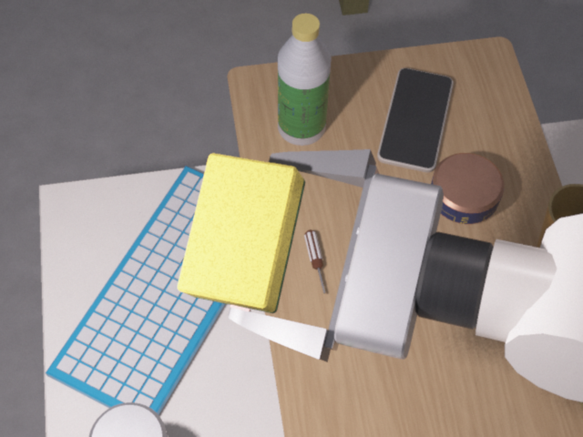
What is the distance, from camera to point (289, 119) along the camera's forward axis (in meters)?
1.146

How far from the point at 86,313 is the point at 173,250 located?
121 mm

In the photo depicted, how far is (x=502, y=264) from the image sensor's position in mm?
625

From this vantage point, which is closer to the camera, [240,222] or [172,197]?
[240,222]

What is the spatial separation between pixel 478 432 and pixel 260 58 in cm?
133.4

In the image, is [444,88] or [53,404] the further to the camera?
[444,88]

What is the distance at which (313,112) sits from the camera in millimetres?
1130

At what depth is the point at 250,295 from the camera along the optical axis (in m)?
0.668

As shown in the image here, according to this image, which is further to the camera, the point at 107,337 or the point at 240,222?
the point at 107,337

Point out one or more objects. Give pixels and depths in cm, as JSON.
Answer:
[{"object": "keyboard", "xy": [142, 314], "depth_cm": 104.8}, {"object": "can", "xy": [468, 188], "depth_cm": 111.6}]

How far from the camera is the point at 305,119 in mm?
1138

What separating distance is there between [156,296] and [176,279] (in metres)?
0.031

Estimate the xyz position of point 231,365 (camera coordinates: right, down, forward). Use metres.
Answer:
(-0.066, 0.162, 1.040)

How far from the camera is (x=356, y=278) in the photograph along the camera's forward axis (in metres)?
0.653

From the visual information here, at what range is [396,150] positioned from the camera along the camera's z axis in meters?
1.173

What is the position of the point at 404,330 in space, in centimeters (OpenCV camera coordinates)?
(7.7, 7.6, 63.9)

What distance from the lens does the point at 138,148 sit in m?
2.037

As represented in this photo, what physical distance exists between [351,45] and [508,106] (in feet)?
3.323
